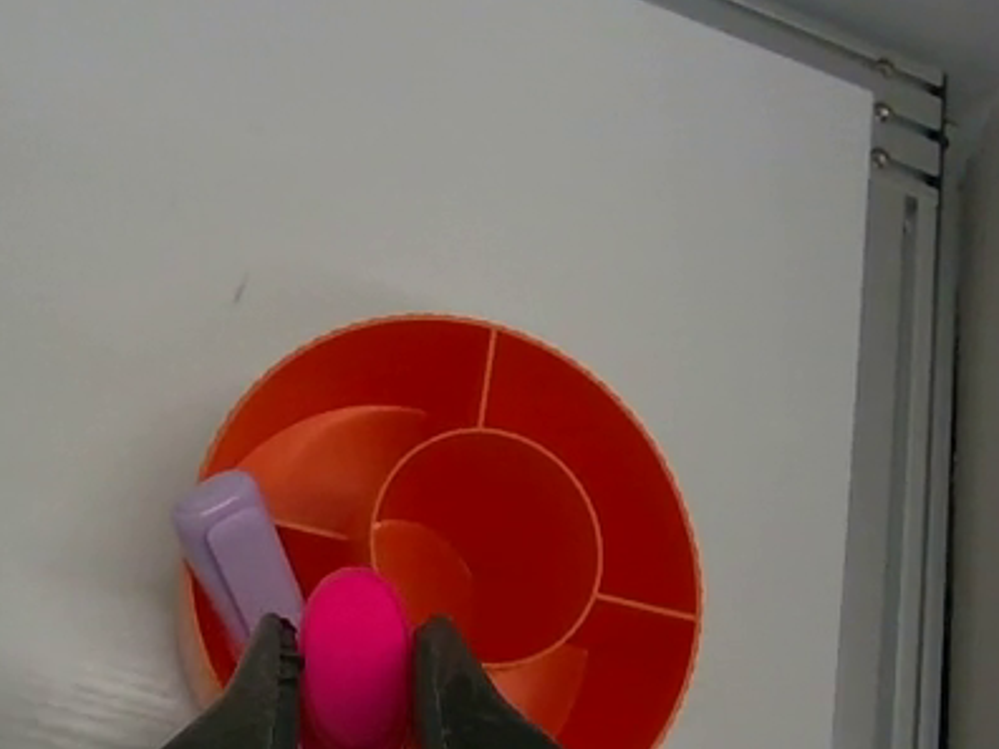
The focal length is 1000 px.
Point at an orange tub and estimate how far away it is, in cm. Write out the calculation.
Pixel: (442, 455)
Edge pixels: (272, 370), (696, 639)
Apparent size = √((696 − 272)² + (639 − 370)²) = 502 px
True size ≈ 14.2 cm
Depth = focal length × true size ÷ apparent size = 1000 × 14.2 ÷ 502 = 28.3 cm
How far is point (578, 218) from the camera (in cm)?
42.5
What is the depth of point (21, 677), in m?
0.32
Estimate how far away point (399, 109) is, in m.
0.42
